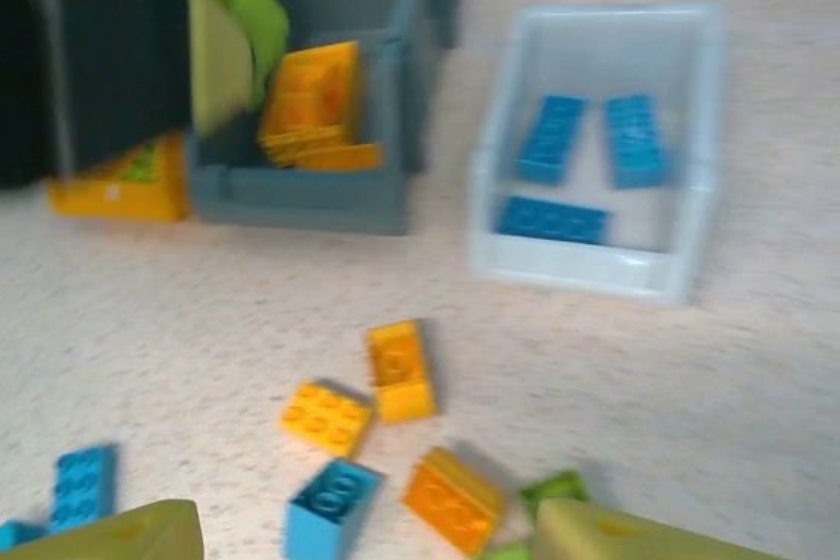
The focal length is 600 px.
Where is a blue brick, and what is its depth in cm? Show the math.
Location: (329, 510)
Edge pixels: (292, 501), (360, 530)
Apparent size = √((360 − 292)² + (530 − 501)²) = 74 px
Actual size ≈ 4.0 cm
Distance from the camera = focal length × actual size ÷ apparent size = 600 × 4.0 ÷ 74 = 32.4 cm
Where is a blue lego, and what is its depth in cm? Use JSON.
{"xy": [636, 151], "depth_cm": 37.9}
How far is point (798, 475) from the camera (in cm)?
29.1
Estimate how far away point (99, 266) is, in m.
0.475
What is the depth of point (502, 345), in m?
0.361
